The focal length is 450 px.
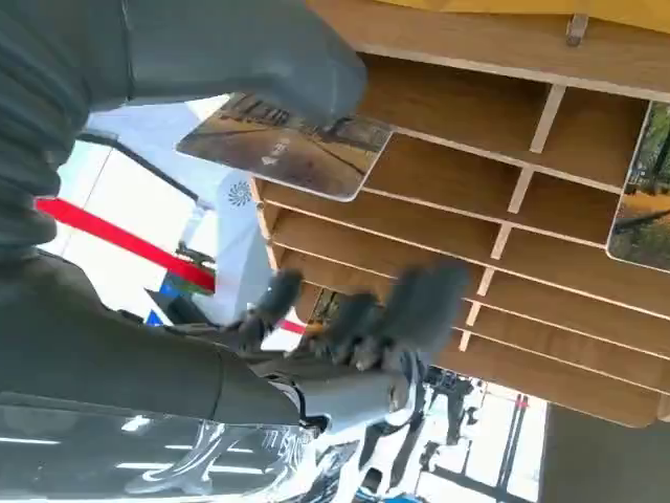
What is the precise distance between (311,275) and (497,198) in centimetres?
11.3

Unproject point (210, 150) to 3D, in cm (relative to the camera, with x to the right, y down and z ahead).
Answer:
(-3.7, -3.1, 14.0)

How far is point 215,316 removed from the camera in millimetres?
1447

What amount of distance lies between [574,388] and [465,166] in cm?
13.7

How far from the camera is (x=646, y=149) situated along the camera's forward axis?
12.7 cm

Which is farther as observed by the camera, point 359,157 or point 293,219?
point 293,219

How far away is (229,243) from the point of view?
1502 mm

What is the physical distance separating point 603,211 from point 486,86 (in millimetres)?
60

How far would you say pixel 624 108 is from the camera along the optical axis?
5.57 inches

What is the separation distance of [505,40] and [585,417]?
0.217 metres

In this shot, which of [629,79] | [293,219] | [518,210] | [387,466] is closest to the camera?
[629,79]

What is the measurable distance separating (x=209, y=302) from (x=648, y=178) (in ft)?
4.714

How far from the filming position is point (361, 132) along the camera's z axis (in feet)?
0.476

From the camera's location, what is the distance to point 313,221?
22.1 centimetres

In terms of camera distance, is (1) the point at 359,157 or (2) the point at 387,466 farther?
(2) the point at 387,466

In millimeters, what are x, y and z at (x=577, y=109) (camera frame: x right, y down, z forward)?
(79, -46, 143)

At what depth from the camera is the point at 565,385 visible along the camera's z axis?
223mm

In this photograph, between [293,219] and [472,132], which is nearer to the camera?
[472,132]

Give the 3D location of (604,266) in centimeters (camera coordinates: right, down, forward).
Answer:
(10.5, 0.6, 16.9)

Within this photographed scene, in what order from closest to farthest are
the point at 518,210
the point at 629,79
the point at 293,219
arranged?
the point at 629,79 → the point at 518,210 → the point at 293,219

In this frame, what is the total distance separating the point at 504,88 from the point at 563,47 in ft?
0.099

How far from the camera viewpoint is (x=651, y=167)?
0.126m

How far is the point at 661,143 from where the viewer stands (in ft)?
0.412
